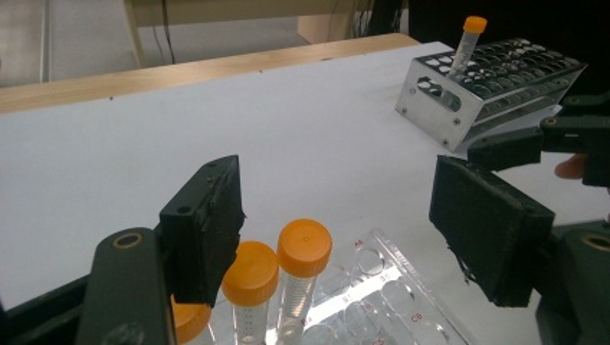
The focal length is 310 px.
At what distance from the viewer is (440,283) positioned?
24.3cm

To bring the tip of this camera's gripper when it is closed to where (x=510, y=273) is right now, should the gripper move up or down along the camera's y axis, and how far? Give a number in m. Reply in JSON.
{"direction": "down", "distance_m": 0.017}

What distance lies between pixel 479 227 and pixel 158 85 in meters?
0.45

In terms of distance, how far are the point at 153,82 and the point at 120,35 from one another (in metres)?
2.02

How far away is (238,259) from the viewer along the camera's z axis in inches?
4.30

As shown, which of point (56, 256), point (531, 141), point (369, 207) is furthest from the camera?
point (369, 207)

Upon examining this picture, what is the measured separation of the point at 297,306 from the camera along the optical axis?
0.473ft

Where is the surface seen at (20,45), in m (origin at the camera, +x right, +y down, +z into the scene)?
(-1.633, -0.731, 1.792)

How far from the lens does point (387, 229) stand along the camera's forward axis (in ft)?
0.91

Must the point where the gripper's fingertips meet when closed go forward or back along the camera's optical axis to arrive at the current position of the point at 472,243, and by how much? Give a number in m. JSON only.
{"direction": "back", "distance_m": 0.028}

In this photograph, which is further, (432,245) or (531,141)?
(432,245)

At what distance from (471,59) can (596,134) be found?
265mm

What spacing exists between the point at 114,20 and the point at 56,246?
252.7cm

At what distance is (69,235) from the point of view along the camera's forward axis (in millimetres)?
237

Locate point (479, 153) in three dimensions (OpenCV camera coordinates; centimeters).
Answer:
(10.6, -1.1, 18.7)

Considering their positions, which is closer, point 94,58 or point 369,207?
point 369,207

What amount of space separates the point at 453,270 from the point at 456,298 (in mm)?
23

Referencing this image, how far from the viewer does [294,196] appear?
0.956 feet

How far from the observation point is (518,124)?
431mm

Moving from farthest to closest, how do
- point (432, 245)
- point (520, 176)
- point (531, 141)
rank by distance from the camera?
point (520, 176) > point (432, 245) > point (531, 141)

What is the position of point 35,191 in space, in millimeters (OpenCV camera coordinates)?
(-228, 17, 262)

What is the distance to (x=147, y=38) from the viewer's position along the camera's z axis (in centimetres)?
179.6

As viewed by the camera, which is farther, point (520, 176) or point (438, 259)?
point (520, 176)

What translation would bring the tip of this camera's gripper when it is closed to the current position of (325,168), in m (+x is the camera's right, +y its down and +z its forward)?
(0.012, -0.009, 0.211)

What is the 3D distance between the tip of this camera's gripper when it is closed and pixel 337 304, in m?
0.07

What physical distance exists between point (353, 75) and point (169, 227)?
45.3cm

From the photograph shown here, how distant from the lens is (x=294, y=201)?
11.28 inches
